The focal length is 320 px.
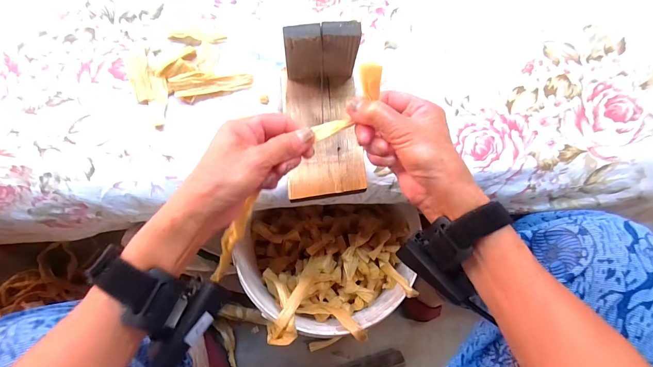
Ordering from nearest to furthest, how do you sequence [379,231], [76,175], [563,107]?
[76,175] → [563,107] → [379,231]

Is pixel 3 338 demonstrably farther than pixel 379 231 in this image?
No

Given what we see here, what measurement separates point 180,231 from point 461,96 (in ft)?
1.11

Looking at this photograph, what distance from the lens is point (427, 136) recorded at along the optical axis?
24.6 cm

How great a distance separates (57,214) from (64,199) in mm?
25

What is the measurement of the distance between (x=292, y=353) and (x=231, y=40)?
0.56 metres

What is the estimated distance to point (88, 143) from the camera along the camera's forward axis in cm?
33.7

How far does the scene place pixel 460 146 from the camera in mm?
360

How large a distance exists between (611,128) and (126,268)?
1.588 ft

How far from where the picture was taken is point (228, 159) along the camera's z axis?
22.8 centimetres

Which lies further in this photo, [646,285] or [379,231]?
[379,231]

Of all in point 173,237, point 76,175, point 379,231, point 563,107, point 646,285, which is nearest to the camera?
point 173,237

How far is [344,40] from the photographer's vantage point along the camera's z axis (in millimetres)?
315

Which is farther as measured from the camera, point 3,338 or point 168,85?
point 168,85

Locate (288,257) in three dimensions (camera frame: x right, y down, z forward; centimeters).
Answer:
(-6.2, 12.2, 51.9)

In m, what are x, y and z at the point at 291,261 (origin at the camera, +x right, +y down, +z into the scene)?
(-0.058, 0.128, 0.516)

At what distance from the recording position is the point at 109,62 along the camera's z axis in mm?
365

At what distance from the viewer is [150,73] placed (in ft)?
1.19

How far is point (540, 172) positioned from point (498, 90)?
0.352ft

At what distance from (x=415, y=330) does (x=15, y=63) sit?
0.74 m

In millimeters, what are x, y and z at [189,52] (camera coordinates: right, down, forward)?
(-161, -154, 371)

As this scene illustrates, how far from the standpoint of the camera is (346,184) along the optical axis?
0.34 metres

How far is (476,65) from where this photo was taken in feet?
1.28
